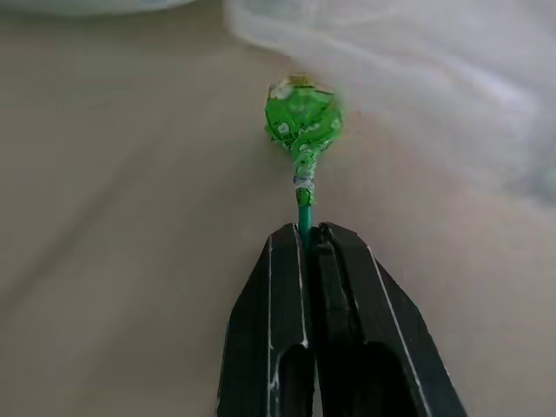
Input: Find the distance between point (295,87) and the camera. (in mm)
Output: About 114mm from the camera.
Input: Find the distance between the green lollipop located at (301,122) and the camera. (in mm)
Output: About 113mm from the camera.
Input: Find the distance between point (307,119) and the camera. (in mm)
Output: About 113mm from the camera.
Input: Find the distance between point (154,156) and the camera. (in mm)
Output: About 114mm from the camera.
